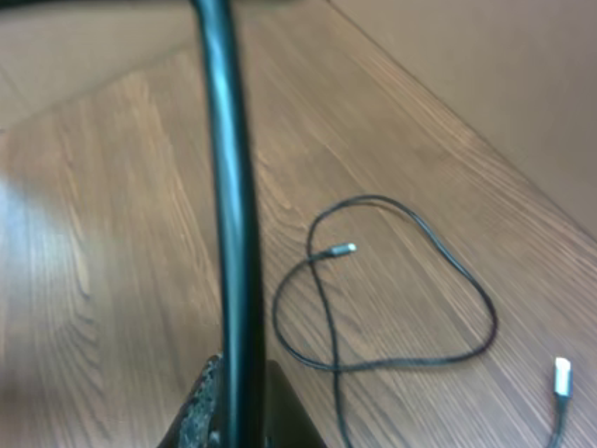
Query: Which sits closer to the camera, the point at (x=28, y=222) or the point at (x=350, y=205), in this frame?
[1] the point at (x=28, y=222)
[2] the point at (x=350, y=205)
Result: 2
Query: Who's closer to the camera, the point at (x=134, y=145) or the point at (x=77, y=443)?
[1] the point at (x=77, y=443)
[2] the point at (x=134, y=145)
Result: 1
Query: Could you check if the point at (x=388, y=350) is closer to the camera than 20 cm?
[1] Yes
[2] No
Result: 2
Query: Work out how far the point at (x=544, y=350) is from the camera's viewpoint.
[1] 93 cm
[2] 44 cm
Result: 2
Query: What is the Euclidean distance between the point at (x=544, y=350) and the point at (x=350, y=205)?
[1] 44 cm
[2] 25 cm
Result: 2
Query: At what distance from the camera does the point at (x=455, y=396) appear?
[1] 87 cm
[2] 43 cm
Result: 2
